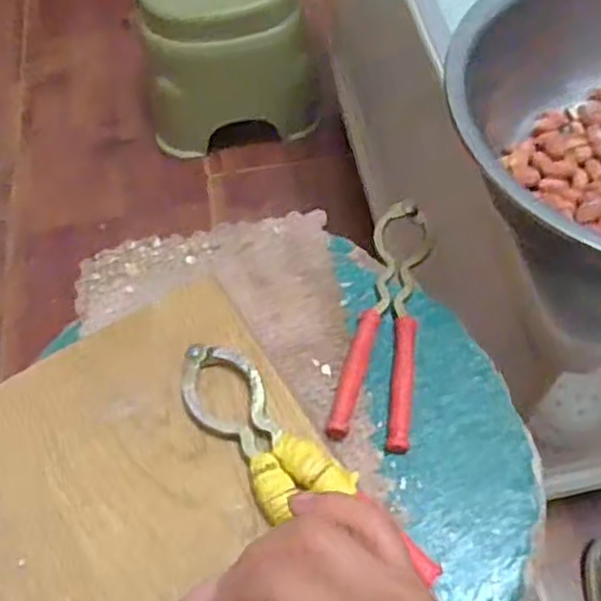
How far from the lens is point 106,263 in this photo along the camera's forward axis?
41.0cm

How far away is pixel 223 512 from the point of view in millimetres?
328

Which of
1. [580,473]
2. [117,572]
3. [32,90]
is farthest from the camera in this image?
[32,90]

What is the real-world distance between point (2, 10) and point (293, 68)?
0.779 m

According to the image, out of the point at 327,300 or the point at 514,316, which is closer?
the point at 327,300

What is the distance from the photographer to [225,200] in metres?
1.018

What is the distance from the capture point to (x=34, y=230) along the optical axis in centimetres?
103.7

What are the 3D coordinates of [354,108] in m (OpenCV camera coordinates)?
(0.076, -0.269, 0.934)

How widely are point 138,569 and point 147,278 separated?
16.3 cm

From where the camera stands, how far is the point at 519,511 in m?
0.330

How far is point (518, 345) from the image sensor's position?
79.9 cm

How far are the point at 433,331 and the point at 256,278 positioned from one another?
109 mm

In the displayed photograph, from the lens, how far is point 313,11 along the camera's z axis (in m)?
0.968

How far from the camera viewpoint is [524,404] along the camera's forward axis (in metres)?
0.795

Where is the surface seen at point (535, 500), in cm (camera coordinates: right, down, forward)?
(11.6, 9.9, 33.2)

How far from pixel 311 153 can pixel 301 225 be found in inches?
25.89

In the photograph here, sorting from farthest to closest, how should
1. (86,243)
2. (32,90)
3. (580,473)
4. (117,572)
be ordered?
(32,90) > (86,243) > (580,473) > (117,572)

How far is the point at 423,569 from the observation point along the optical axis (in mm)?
295

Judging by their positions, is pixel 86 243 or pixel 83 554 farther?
pixel 86 243

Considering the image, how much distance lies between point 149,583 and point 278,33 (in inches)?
33.46

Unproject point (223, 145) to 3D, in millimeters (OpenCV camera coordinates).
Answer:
(-117, -238, 1031)

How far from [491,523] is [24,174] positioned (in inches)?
39.68

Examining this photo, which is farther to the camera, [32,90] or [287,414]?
[32,90]
